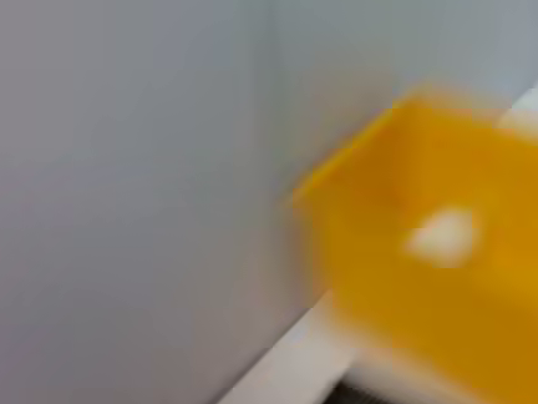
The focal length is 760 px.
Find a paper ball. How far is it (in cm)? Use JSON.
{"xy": [448, 236], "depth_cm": 57.0}
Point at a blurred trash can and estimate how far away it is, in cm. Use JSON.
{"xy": [536, 327], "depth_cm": 40.9}
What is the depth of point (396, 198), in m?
0.559
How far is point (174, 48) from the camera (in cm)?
37.7
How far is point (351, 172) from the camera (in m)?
0.500
